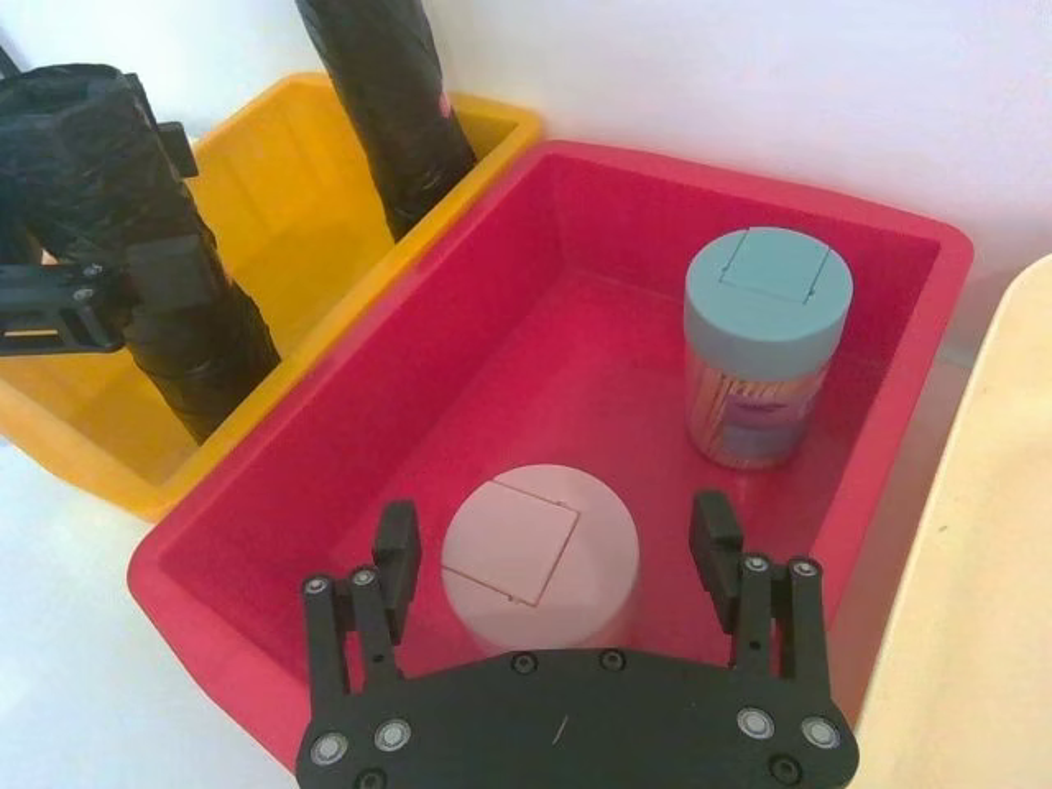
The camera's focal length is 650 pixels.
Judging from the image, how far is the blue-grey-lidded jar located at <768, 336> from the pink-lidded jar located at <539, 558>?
About 93 millimeters.
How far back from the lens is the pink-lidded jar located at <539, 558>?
About 156 millimeters.
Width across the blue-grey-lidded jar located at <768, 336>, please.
About 45 millimeters.
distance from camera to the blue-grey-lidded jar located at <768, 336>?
About 187 millimeters.
